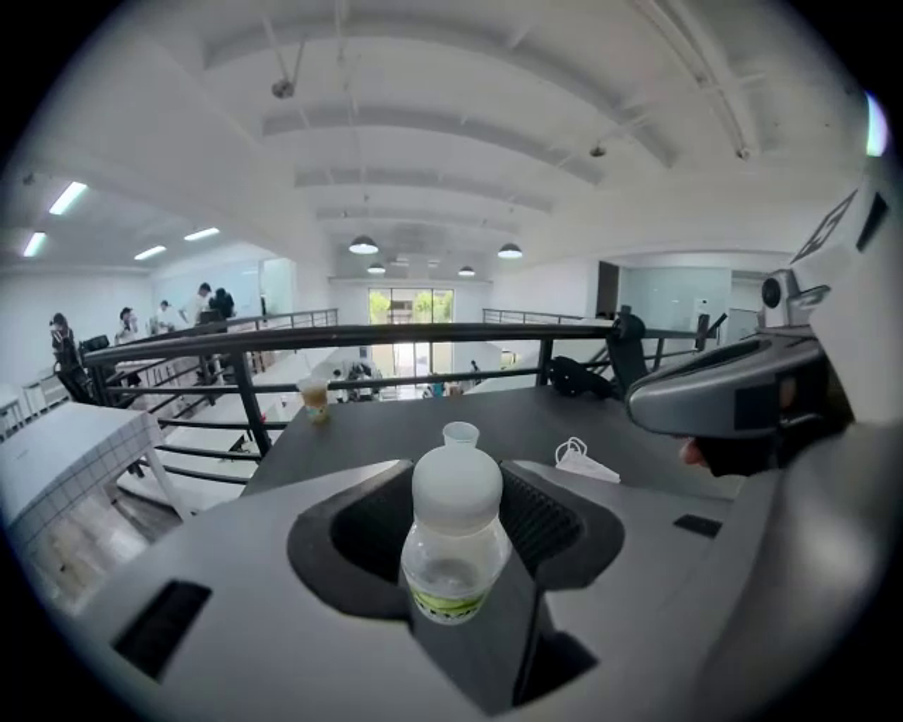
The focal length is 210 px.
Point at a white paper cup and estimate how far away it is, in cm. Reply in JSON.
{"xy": [459, 432], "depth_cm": 46.7}
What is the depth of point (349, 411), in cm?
67.6
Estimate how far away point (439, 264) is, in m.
7.126
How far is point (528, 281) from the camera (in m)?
5.984
